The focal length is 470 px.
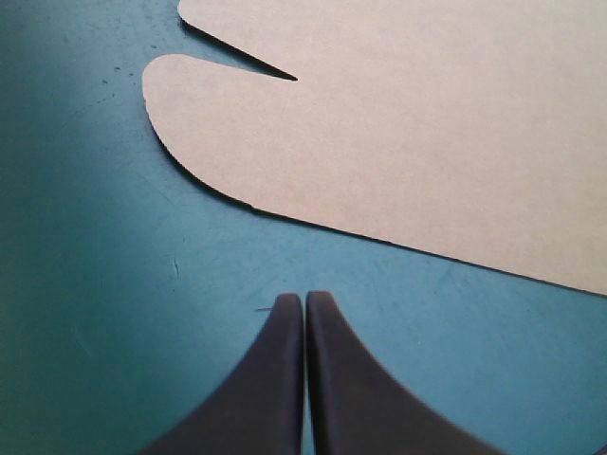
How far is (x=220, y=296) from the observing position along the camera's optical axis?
0.788ft

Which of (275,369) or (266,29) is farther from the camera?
(266,29)

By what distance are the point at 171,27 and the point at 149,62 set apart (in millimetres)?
34

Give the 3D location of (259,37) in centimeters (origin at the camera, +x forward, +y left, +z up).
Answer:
(32.8, 2.8, 11.6)

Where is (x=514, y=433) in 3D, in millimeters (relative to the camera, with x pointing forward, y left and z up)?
(221, -100, -107)

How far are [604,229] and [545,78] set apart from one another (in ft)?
0.38

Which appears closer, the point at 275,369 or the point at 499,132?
the point at 275,369

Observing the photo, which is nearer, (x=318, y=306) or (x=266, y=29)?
(x=318, y=306)

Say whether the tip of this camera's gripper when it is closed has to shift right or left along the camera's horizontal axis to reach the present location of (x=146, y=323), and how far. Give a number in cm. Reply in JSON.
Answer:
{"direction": "left", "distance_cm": 7.7}

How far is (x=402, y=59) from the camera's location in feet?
1.08

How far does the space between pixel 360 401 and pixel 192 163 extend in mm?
224

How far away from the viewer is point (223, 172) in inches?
10.80

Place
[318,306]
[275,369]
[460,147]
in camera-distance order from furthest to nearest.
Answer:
[460,147]
[318,306]
[275,369]

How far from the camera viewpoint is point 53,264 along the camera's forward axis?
0.24 meters

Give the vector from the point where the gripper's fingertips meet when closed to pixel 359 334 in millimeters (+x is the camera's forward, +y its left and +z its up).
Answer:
(117, -29, -34)

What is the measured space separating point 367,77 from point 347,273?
0.14 metres

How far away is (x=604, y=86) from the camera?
1.087ft

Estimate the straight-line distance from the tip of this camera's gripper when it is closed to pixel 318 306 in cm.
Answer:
1.6

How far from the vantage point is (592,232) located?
274 mm

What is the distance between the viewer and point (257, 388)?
0.248 feet

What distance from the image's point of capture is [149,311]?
234 mm

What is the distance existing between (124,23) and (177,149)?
0.11 meters

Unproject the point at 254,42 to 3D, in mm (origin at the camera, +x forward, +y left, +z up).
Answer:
(325, 31, 112)

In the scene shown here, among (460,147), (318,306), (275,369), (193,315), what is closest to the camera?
(275,369)

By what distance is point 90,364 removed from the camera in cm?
22.1

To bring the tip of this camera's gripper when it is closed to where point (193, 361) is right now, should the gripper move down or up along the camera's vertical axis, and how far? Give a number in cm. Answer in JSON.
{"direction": "down", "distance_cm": 4.4}

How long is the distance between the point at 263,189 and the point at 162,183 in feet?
0.19
